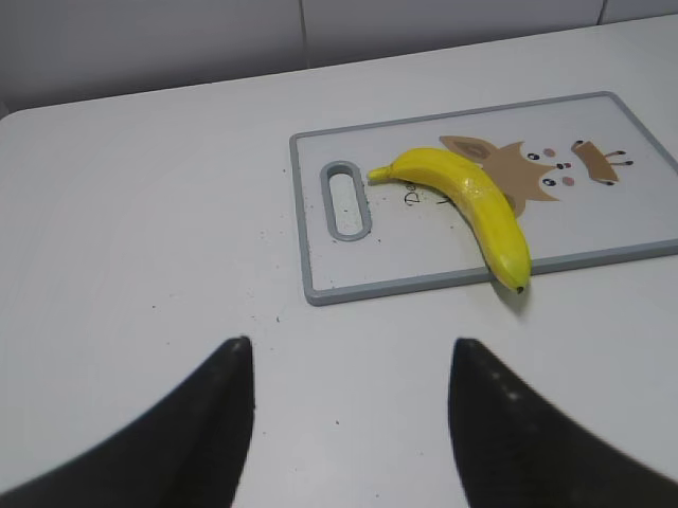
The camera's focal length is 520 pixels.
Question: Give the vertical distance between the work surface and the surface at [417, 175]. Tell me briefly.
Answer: It's 1.9 cm up.

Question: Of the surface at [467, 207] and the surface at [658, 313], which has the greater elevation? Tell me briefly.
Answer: It's the surface at [467, 207].

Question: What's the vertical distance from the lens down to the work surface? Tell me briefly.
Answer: It's 35.1 cm up.

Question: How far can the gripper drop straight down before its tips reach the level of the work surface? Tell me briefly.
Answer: The tips are 24.0 cm up.

